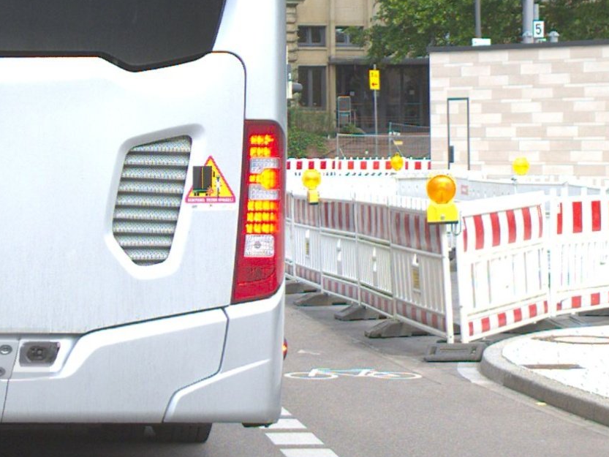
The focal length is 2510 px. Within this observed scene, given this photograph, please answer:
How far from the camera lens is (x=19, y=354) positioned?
9.32 m

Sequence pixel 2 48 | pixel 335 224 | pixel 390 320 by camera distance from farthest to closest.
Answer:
pixel 335 224, pixel 390 320, pixel 2 48

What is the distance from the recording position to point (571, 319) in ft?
64.2

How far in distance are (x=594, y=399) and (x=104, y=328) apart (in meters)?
5.70

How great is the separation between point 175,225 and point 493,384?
7176mm

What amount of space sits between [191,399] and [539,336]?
34.7ft

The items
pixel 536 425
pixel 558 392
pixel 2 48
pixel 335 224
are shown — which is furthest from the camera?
pixel 335 224

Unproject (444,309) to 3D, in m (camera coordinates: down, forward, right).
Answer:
(0.60, 18.76, 1.04)

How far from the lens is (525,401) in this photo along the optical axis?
15.0 m

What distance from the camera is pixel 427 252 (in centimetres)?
1927

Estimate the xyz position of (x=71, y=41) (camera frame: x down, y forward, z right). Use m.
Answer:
(-0.68, 9.11, -0.85)

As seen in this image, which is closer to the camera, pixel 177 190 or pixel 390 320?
pixel 177 190

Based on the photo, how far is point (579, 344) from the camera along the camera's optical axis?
59.1ft

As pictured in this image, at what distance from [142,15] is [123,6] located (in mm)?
78

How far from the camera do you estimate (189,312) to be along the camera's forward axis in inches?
362

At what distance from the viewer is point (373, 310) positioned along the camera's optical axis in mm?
21892

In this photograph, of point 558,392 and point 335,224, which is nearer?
point 558,392

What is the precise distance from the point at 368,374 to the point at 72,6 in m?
7.67

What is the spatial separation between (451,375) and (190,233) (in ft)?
24.7

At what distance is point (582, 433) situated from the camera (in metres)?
13.4

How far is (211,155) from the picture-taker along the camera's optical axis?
9.23m

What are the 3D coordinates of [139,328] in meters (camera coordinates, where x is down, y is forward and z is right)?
(0.37, 9.17, -0.60)
